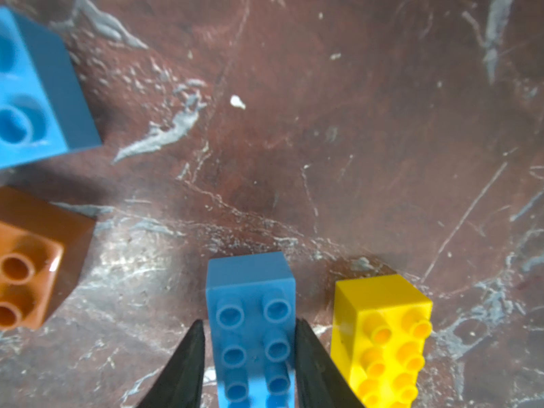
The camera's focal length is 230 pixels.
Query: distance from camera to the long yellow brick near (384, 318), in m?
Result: 0.096 m
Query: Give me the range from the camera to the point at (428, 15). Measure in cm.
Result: 8.6 cm
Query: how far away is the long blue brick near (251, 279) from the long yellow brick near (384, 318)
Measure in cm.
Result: 5.6 cm
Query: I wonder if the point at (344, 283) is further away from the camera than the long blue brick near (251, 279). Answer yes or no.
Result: yes
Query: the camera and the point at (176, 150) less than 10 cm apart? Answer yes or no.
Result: yes
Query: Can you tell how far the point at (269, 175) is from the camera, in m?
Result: 0.090 m
